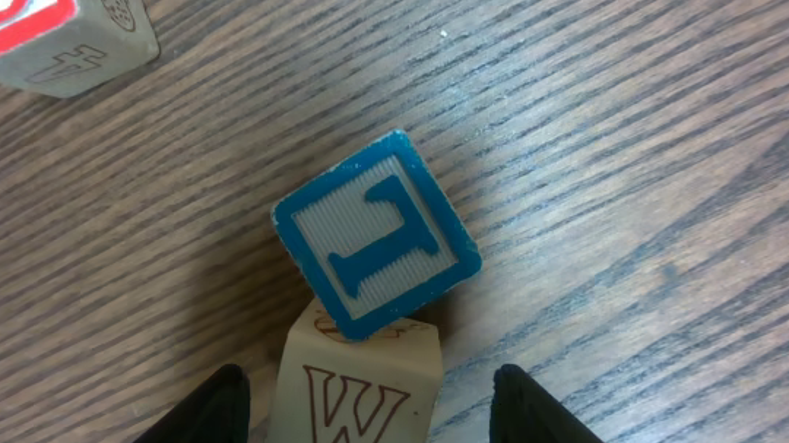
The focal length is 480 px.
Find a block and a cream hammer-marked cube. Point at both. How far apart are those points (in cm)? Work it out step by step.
Block: pixel (355, 396), depth ≈ 8.8 cm
Cream hammer-marked cube: pixel (41, 22), depth ≈ 8.9 cm
Gap across the image ≈ 9.3 cm
Depth gap = 8.9 − 8.8 = 0.1 cm
Total distance = √(gap across the image² + depth gap²) = √(9.3² + 0.1²) = 9.3 cm
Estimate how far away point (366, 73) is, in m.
0.113
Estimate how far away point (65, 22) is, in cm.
8.9
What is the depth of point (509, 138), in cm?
11.1
